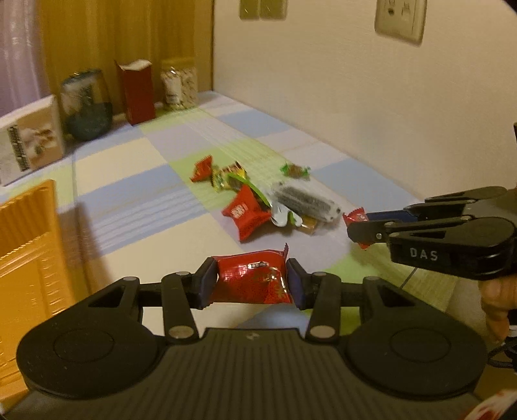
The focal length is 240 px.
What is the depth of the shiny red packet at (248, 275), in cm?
15.4
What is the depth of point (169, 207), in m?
0.31
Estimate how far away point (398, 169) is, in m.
0.37
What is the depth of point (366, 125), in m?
0.39
